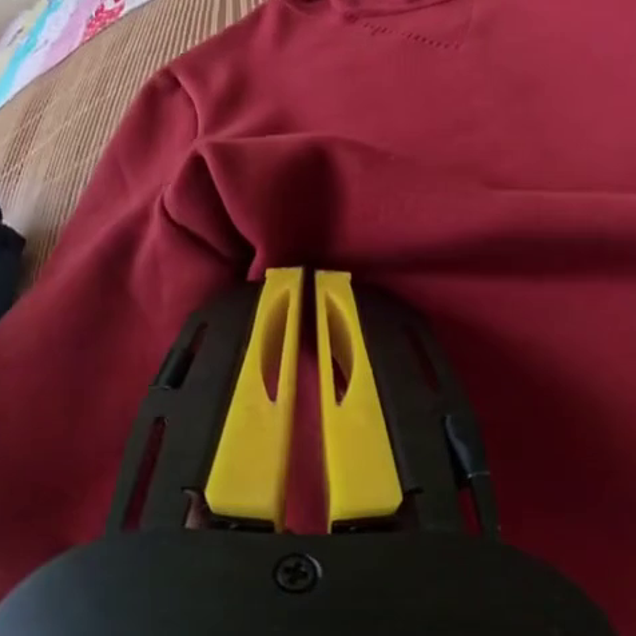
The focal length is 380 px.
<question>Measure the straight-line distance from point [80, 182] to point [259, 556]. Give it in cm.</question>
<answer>Around 40.1 cm.</answer>
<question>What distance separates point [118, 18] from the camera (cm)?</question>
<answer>Around 49.9 cm.</answer>
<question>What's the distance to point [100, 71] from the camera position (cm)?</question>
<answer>Around 42.1 cm.</answer>
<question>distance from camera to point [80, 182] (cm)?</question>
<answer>Around 32.6 cm.</answer>
